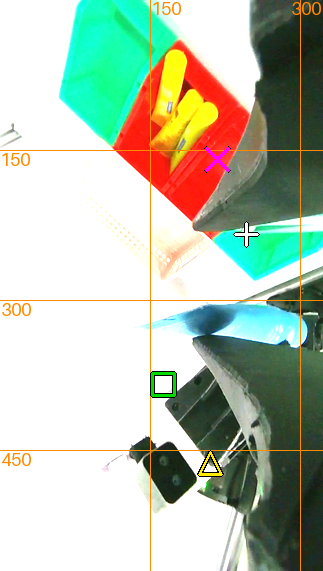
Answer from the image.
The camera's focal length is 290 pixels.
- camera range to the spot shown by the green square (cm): 71.2
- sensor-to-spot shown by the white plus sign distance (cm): 56.5
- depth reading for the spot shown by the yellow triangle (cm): 23.3
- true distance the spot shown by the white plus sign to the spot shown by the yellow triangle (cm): 42.8
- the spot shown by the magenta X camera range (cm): 50.9
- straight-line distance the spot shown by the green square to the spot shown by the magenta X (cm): 51.8
